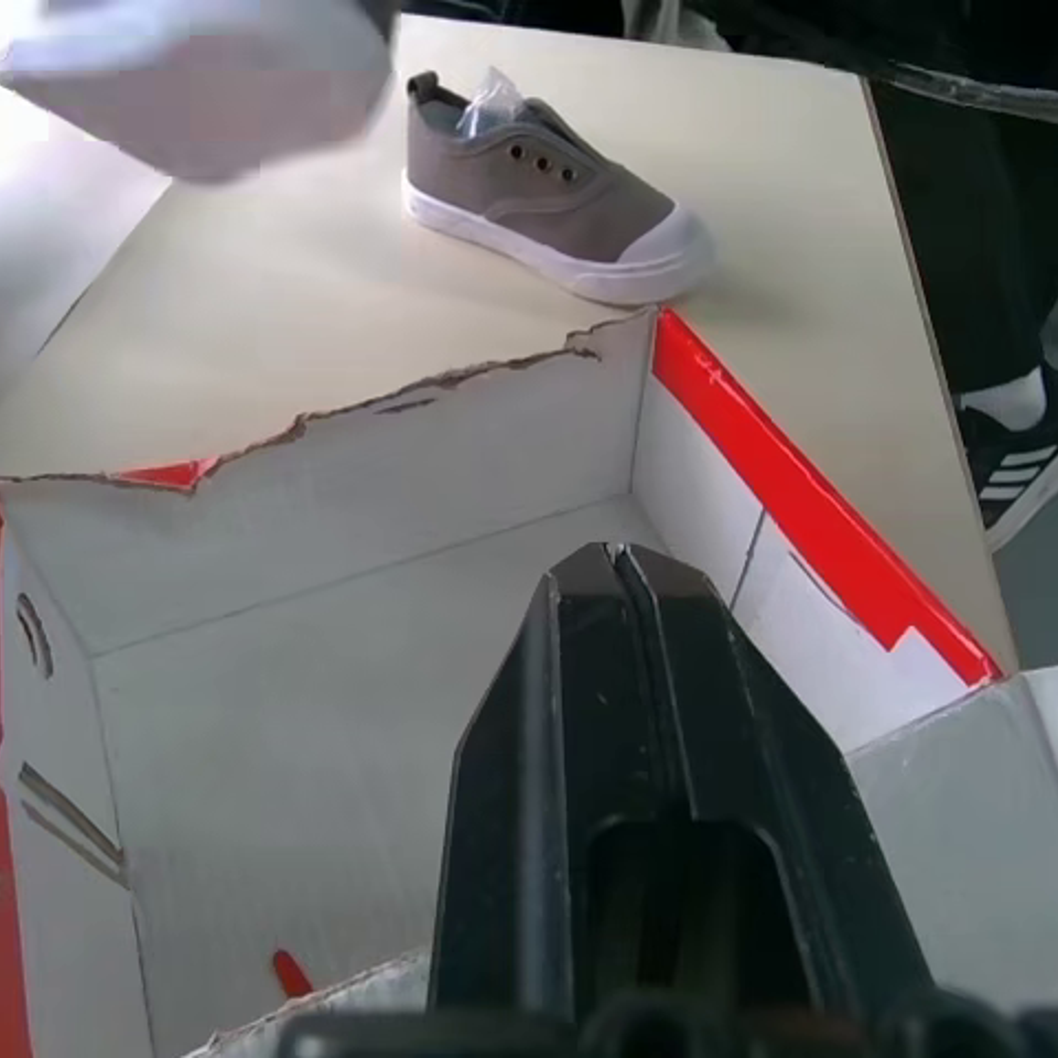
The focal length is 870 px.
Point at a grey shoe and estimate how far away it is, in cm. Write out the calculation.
Location: (525, 188)
Edge pixels: (409, 130), (710, 265)
Span in the image = sqrt((710 - 409)^2 + (265 - 130)^2) = 330 px
True span ≈ 15.0 cm
Depth = focal length * true span / span in the image = 870 * 15.0 / 330 = 39.5 cm
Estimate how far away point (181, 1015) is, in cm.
20.0
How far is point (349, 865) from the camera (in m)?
0.22
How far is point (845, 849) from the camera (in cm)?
6.0
